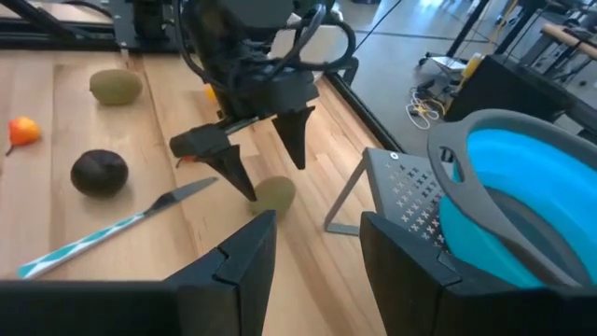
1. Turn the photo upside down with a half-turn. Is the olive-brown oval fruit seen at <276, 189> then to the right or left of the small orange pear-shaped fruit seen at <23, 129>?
left
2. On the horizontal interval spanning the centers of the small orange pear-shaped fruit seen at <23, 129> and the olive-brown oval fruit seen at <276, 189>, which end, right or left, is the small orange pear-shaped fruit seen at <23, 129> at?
left
